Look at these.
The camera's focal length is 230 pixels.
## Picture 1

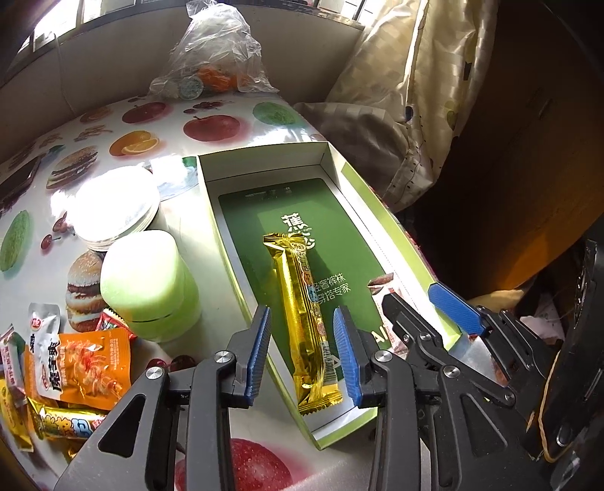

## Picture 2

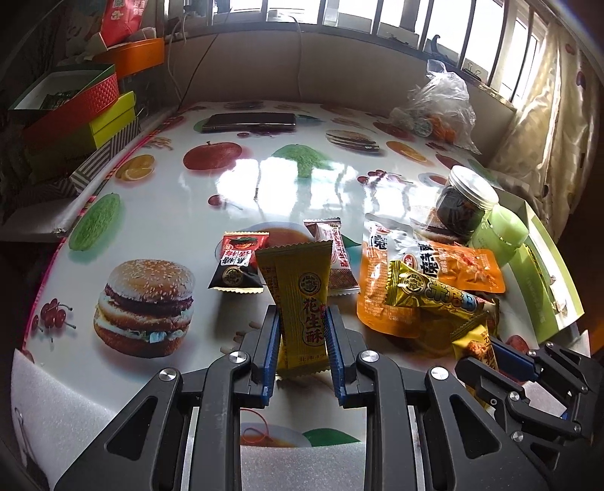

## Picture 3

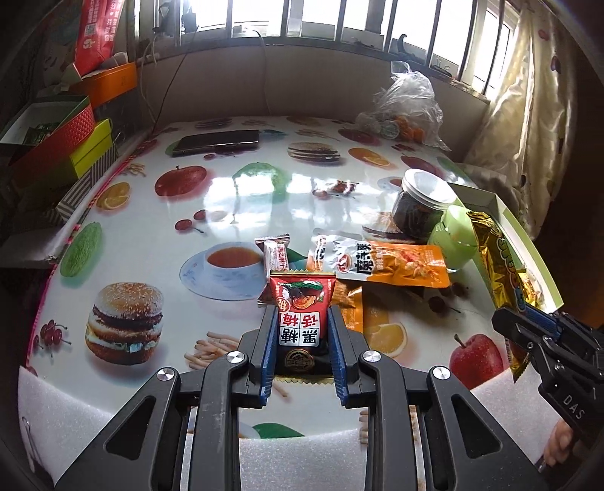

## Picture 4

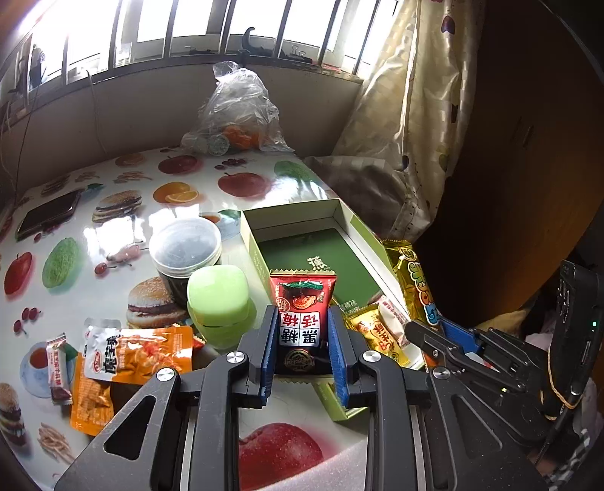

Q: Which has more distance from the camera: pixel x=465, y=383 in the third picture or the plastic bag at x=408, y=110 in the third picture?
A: plastic bag at x=408, y=110 in the third picture
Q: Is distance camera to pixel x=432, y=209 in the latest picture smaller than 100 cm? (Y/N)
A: Y
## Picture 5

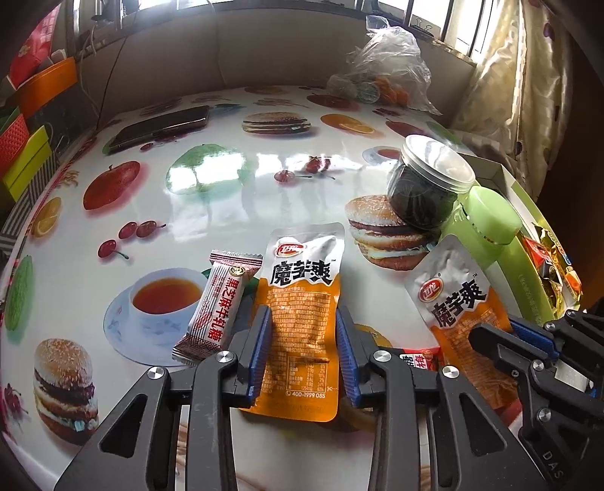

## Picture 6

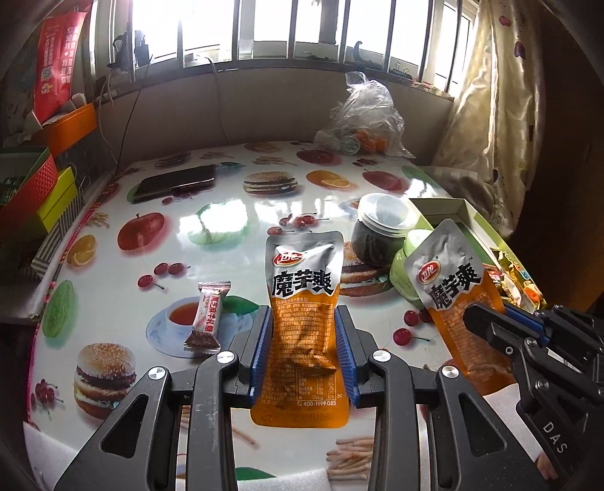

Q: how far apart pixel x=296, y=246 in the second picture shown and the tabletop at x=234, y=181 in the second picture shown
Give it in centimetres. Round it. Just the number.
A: 17
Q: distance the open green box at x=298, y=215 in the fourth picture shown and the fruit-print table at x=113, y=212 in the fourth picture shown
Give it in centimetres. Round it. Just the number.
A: 29
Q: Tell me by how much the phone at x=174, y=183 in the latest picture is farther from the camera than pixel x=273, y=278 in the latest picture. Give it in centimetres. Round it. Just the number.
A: 22
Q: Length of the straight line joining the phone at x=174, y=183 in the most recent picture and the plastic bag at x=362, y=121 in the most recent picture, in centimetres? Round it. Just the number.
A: 42
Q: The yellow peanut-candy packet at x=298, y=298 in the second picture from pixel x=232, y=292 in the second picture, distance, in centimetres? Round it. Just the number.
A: 7
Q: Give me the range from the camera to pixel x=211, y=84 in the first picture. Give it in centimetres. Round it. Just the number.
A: 32
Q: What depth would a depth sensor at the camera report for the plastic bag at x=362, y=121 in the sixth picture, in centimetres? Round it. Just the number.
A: 45
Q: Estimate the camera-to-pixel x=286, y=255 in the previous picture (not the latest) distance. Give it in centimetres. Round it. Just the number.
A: 14
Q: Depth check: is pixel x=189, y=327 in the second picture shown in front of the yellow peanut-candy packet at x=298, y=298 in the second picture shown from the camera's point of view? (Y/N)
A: N
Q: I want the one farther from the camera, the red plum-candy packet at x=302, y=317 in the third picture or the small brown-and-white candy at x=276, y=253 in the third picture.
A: small brown-and-white candy
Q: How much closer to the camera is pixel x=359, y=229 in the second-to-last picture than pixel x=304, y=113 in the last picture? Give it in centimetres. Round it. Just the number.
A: 36
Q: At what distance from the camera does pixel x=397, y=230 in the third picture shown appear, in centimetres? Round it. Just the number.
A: 27
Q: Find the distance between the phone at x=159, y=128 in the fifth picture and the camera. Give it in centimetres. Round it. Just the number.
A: 25
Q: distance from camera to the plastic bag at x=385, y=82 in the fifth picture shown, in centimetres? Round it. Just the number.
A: 35
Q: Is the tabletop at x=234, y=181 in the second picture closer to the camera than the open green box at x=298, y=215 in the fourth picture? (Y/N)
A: Y
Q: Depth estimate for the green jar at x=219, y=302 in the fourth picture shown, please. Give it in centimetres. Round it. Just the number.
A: 16
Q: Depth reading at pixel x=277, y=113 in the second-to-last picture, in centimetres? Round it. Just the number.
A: 30
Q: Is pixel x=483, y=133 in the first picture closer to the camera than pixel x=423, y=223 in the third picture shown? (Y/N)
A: N
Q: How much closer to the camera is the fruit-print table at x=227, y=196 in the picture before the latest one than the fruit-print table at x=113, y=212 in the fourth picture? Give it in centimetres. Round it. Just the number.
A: 9
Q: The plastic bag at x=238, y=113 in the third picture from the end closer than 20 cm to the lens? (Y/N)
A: N
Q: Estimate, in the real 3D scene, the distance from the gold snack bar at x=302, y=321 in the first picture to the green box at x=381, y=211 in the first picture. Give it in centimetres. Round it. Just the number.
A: 13
